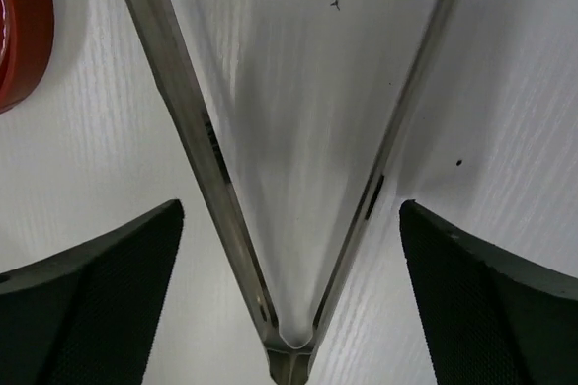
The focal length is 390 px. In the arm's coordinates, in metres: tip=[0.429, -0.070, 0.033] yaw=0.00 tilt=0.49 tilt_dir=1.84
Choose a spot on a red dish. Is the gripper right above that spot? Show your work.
Red dish: at (7, 13)
Going straight down, the gripper lands at: (293, 189)
Error right in the image ~ -0.097 m
Error up in the image ~ 0.069 m
Image right, in the arm's axes = (cos(yaw), sin(yaw)) = (cos(0.00), sin(0.00)) = (1.000, 0.000)
Image up, in the arm's axes = (-sin(yaw), cos(yaw)) = (0.000, 1.000)
Move = error right * image right + error up * image up = -0.097 * (1.000, 0.000) + 0.069 * (0.000, 1.000) = (-0.097, 0.069) m
New position = tip + move = (0.429, -0.070) + (-0.097, 0.069) = (0.332, -0.001) m
Length of the move = sqrt((-0.097)**2 + 0.069**2) = 0.119 m
Lined up (within 0.02 m)? 0.119 >= 0.02, so no
